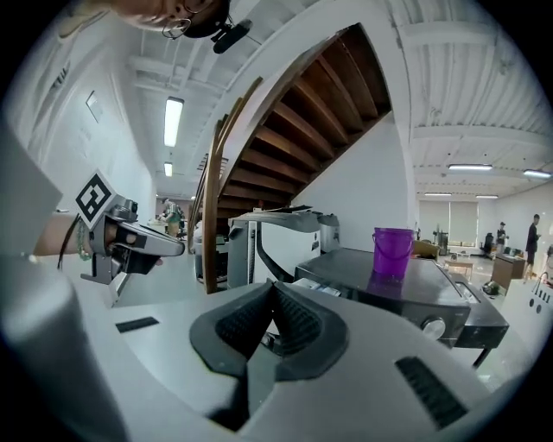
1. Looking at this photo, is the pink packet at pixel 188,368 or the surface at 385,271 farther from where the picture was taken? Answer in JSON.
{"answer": null}
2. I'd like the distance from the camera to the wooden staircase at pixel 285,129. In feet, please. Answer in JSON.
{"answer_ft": 3.9}
